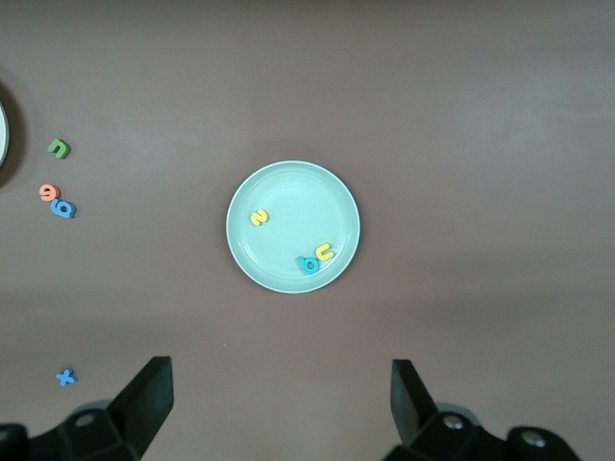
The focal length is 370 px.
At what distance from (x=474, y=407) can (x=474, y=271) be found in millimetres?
234

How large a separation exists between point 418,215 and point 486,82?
22.1 centimetres

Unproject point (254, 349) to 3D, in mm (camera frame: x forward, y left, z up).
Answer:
(608, 91, -192)

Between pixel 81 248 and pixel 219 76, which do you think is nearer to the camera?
pixel 219 76

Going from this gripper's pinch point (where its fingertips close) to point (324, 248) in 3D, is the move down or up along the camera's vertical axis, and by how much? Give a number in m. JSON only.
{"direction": "up", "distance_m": 0.035}

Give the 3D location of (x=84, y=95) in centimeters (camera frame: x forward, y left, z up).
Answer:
(55.9, 34.3, 20.7)

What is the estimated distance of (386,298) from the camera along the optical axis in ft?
1.946

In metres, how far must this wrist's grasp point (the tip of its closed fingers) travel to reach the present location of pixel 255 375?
0.490

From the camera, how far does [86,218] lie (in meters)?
0.583

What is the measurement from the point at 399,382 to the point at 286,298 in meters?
0.471

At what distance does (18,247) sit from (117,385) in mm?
276

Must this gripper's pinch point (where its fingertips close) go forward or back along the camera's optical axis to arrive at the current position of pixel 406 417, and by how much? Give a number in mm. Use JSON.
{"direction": "back", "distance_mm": 40}

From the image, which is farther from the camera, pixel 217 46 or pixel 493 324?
pixel 493 324

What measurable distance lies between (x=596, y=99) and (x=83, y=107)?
0.772 metres

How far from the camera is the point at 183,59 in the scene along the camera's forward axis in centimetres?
55.0

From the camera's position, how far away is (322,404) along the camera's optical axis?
2.031ft

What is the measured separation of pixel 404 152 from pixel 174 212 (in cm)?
36.6

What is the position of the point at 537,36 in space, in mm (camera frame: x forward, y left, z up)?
(539, -334, 286)

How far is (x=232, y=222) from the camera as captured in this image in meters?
0.560

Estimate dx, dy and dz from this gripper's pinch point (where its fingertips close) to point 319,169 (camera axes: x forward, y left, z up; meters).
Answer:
(0.384, -0.025, 0.152)

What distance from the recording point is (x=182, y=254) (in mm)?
589

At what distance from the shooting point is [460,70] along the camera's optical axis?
1.794ft

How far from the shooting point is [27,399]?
625 mm

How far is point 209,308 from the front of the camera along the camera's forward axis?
0.600 m
